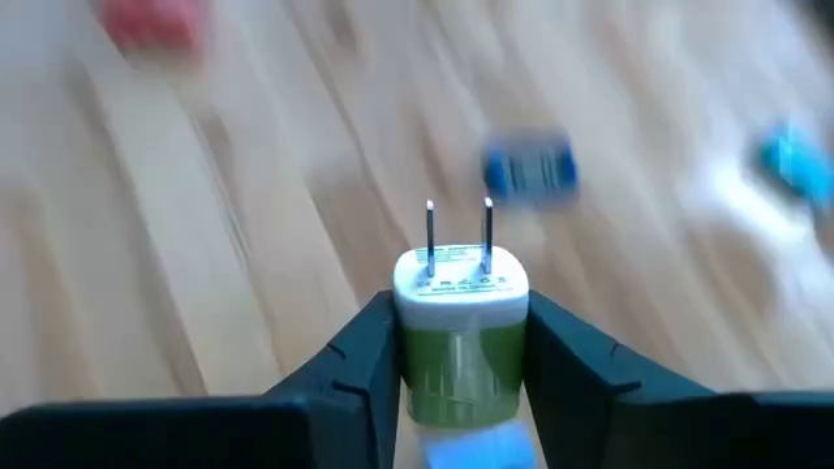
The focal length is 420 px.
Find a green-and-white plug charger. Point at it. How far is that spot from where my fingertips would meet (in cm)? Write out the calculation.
Where the fingertips would meet: at (466, 307), depth ≈ 10.9 cm
Green-and-white plug charger: at (461, 287), depth ≈ 8.9 cm
Forward = object depth - fingertip depth = 8.9 - 10.9 = -2.0 cm
Right of the fingertips ≈ -0.3 cm
Down from the fingertips ≈ -0.8 cm
Total distance = √(forward² + right² + down²) = √((-2.0)² + (-0.3)² + (-0.8)²) = 2.2 cm
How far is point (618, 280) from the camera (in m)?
0.294
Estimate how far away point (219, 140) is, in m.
0.250
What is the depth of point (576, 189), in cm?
30.5
